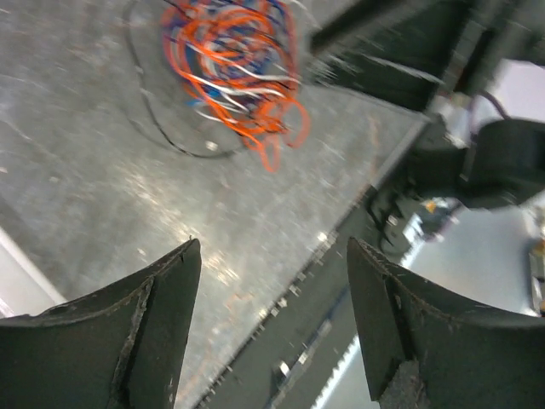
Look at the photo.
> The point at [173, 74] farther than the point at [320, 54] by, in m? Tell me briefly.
I'd say 0.064 m.
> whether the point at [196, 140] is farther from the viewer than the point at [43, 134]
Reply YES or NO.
YES
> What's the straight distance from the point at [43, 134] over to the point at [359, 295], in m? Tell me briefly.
About 0.209 m.
